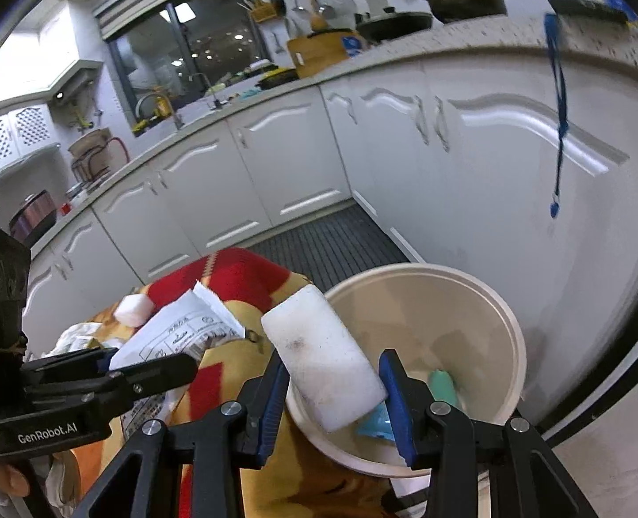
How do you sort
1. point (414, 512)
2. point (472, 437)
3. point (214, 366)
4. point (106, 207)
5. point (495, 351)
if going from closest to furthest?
point (472, 437) → point (214, 366) → point (495, 351) → point (414, 512) → point (106, 207)

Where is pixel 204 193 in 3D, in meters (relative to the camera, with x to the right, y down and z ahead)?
(-0.590, -0.350, 1.299)

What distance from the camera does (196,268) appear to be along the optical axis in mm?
398

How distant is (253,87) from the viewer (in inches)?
56.84

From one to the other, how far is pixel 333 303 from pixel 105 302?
1322 millimetres

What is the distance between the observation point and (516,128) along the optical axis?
25.9cm

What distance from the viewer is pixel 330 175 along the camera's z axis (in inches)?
55.11

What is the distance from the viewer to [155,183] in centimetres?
119.3

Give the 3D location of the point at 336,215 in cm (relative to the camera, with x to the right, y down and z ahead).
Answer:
(9.3, -24.1, 148.6)

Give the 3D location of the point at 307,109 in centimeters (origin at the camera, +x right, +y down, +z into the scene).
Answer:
(-6.1, -73.2, 118.5)

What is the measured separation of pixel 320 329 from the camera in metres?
0.103

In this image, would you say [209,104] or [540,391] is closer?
[540,391]

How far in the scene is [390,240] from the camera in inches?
45.71

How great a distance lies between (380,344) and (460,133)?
1.266 feet

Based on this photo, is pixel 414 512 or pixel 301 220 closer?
pixel 414 512

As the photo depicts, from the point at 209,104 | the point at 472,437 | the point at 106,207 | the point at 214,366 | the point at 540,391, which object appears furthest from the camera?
the point at 209,104

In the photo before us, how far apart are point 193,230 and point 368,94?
1.139 metres

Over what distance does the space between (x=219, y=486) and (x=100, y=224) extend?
67.25 inches

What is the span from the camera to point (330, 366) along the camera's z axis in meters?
0.095

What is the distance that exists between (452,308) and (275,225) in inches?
49.33

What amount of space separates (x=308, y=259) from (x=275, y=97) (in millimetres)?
802

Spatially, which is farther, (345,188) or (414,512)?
(345,188)

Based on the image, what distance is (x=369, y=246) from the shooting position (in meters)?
1.173
